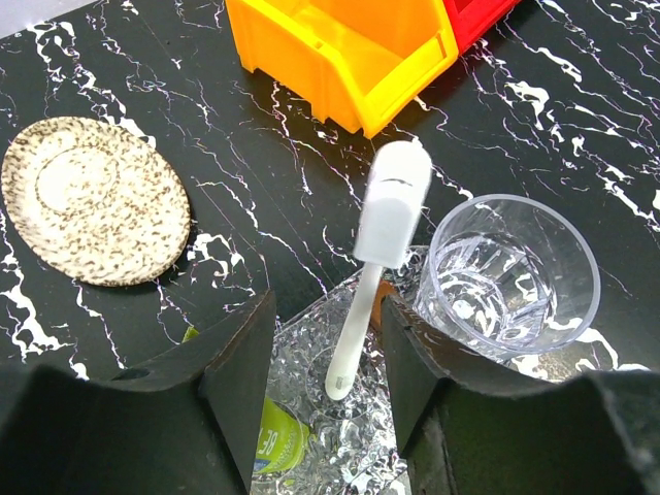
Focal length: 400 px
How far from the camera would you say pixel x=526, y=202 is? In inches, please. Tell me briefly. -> Looks like 8.3 inches.
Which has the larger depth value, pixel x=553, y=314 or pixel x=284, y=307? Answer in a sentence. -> I think pixel x=284, y=307.
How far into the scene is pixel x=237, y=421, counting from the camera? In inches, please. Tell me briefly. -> Roughly 3.7 inches from the viewpoint.
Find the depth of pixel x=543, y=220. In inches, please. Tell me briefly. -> Roughly 8.4 inches from the viewpoint.
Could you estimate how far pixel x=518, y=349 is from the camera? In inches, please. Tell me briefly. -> 7.2 inches.
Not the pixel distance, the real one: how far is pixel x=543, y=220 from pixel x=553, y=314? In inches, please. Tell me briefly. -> About 2.1 inches, straight-line.
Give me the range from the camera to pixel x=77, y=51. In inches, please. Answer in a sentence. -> That's 15.3 inches.
